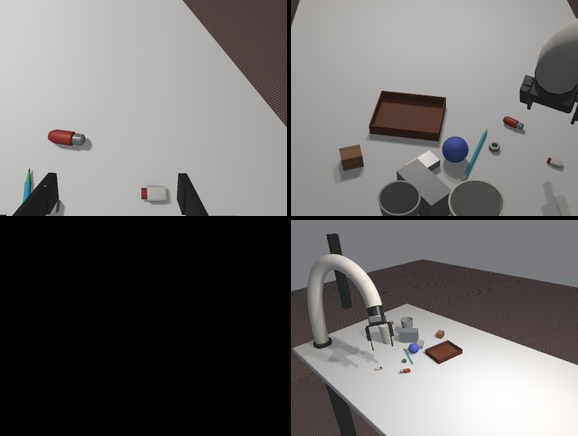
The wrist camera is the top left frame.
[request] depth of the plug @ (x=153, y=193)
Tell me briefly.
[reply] Looks like 211mm.
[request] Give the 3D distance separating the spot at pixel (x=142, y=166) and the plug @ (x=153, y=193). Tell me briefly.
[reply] ~34mm
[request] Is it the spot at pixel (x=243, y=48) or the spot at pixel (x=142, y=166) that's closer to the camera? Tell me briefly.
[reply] The spot at pixel (x=142, y=166).
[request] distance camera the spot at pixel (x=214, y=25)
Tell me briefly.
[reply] The depth is 1393mm.
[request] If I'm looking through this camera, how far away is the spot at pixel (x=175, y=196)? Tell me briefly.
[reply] Roughly 219mm from the viewpoint.
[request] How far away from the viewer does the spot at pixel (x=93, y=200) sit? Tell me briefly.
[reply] Depth: 215mm.
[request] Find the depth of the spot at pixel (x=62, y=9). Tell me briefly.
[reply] I'd estimate 304mm.
